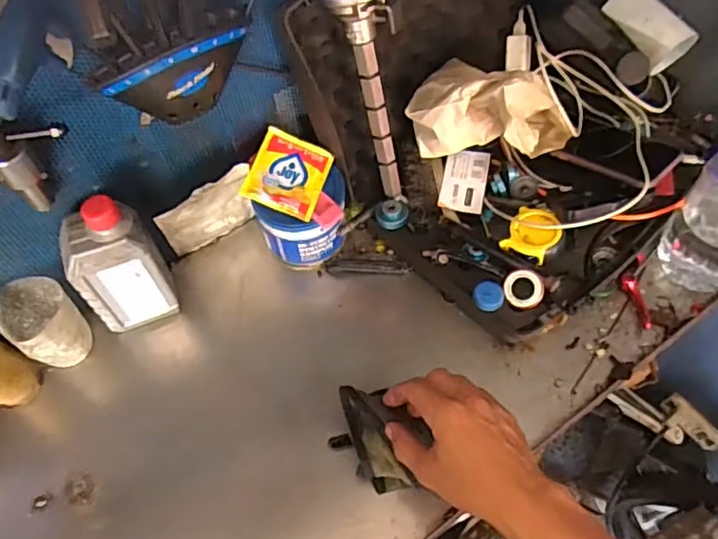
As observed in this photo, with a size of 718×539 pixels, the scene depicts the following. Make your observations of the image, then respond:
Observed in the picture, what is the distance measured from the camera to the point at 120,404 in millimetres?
627

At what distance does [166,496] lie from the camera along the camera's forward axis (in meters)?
0.568

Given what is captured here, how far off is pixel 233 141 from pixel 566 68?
0.399 m

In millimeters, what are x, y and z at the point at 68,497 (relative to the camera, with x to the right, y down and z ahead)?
(-284, 222, 564)

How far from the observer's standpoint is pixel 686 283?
0.653 metres

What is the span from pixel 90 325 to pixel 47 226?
0.126 m

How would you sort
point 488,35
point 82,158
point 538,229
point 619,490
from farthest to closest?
point 619,490 → point 488,35 → point 538,229 → point 82,158

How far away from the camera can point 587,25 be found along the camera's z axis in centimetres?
63.2

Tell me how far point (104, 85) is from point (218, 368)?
1.039 ft

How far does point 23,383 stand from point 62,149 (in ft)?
0.837

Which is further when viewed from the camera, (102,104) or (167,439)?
(167,439)

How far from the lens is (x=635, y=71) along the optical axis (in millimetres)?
633

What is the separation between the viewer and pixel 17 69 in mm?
360

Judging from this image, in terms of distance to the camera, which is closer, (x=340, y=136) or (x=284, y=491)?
(x=284, y=491)

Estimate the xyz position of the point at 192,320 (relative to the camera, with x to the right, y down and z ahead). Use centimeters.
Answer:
(-19.3, 5.9, 66.7)

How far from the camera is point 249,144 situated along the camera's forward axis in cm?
64.9

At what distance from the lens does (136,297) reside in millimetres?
637

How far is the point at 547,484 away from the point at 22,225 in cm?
52.3

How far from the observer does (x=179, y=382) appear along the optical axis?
63.1cm

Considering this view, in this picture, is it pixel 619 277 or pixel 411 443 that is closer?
pixel 411 443

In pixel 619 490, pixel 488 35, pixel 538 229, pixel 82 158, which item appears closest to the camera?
pixel 82 158

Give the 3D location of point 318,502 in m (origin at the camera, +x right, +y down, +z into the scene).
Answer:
(-0.039, 0.225, 0.559)

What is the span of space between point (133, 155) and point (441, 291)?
1.173ft
